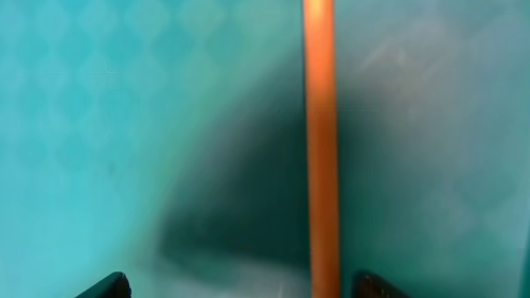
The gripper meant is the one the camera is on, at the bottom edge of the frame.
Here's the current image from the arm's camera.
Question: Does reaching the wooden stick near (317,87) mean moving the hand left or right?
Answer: right

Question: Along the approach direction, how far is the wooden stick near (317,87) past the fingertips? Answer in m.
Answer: 0.021

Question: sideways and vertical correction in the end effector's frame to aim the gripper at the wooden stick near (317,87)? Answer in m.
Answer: right 0.020, then up 0.052

